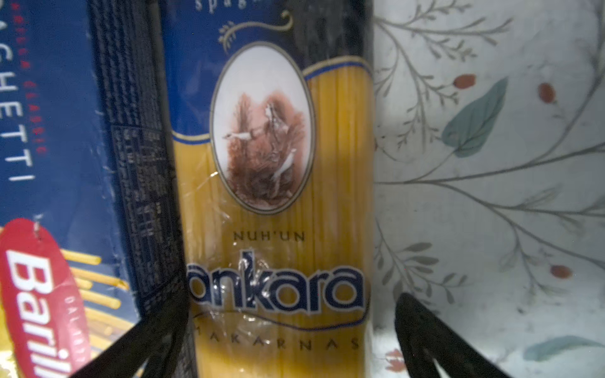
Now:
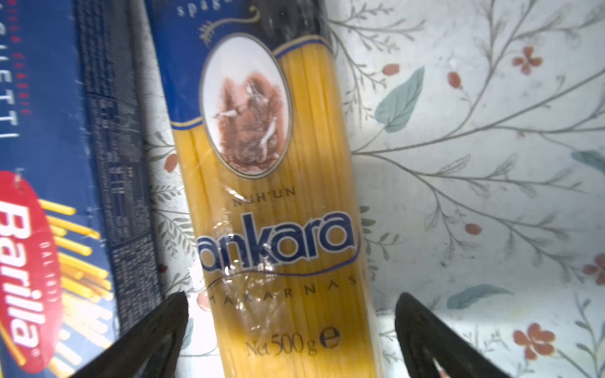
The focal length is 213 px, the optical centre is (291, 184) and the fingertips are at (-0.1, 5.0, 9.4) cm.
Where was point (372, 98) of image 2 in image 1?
[440, 117]
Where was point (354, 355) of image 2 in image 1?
out of view
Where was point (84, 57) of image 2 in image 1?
[104, 82]
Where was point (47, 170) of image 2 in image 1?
[68, 216]
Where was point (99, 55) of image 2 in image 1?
[120, 78]
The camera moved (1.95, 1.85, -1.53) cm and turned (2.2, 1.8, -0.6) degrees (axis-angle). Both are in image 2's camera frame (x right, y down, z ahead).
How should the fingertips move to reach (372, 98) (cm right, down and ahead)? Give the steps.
Match in image 1: (440, 117)
Lens distortion: small
With the camera's turn undone = (440, 117) rotated by (-2.2, -1.8, 0.6) degrees = (429, 129)
Parallax in x = 429 - 372 = 57 px
Pixels from centre = 429 - 291 = 138 px
Depth = (focal length * move right - pixels from centre * move ahead) / parallax = (213 * 1.95 - 138 * (-1.53)) / 57 = (415.35 - (-211.14)) / 57 = 626.49 / 57 = 11.0 cm
Right of the camera ~ 4.2 cm
Down from the camera ~ -4.2 cm
Offset = (right, down, depth) - fingertips = (4.2, -4.2, 11.0) - (-0.1, 5.0, 9.4) = (4.3, -9.2, 1.6) cm
Between the fingers? no
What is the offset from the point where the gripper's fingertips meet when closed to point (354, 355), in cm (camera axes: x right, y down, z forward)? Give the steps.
Match in image 1: out of view, so can't triangulate
Estimated depth ~ 9.2 cm
Right of the camera ~ 2.8 cm
Down from the camera ~ 7.0 cm
Offset = (right, down, depth) - fingertips = (2.8, 7.0, 9.2) - (-0.1, 5.0, 9.4) = (2.9, 2.0, -0.2) cm
Between the fingers? maybe
